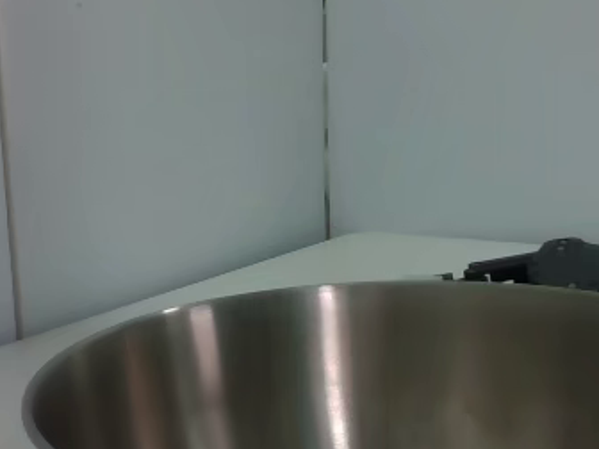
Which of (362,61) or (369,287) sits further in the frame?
(362,61)

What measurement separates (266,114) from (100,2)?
210 mm

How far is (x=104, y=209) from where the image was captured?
739 mm

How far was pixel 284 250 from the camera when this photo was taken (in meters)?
0.935

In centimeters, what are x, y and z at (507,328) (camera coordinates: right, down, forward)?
(7.3, 3.7, 38.7)

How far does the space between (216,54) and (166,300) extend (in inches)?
7.69

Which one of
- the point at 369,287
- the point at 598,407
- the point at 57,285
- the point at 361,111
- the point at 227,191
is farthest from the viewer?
the point at 361,111

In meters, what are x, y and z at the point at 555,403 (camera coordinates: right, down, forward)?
(0.086, 0.061, 0.373)

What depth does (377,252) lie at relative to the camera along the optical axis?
2.942 feet

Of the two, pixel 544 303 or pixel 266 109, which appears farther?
pixel 266 109

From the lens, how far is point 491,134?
2.972 ft

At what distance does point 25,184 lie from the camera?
67.6 cm

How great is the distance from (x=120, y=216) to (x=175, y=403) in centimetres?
40.2

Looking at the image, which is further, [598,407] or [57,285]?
[57,285]

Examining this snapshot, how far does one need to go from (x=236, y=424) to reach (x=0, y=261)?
33.2cm

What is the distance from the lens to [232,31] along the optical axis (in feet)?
2.756

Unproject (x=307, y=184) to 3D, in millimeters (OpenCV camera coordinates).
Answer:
(7, -35, 955)

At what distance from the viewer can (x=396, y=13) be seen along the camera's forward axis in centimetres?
92.4

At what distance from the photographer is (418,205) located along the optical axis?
0.948m

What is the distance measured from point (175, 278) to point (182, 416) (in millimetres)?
447

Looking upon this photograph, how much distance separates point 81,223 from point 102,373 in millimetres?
391

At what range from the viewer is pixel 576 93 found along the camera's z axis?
2.845 ft

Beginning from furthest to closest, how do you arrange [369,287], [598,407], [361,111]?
[361,111], [369,287], [598,407]
